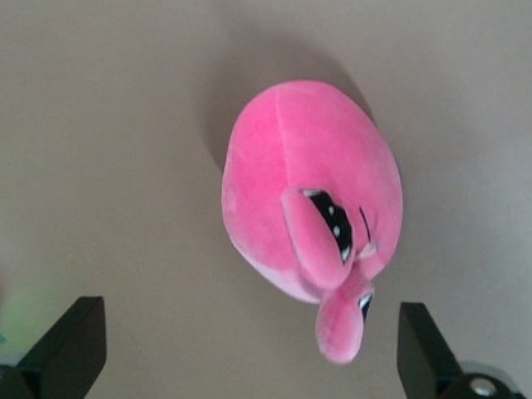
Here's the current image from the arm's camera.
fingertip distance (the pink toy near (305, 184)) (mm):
178
